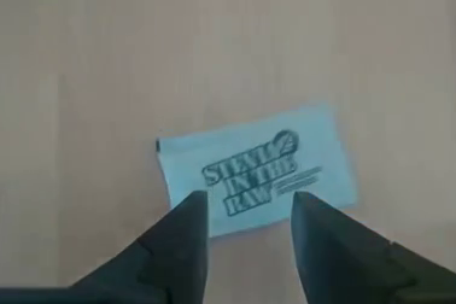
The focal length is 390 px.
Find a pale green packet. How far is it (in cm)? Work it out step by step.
Location: (257, 171)
Edges: (168, 191), (346, 154)
Apparent span = sqrt((346 - 168)^2 + (191 - 154)^2) = 182 px
Real span: about 5.9 cm
Distance from the camera = focal length * real span / apparent span = 390 * 5.9 / 182 = 12.6 cm
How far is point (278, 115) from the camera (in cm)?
12.5
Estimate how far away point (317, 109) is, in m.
0.127
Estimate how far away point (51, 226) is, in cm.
11.1
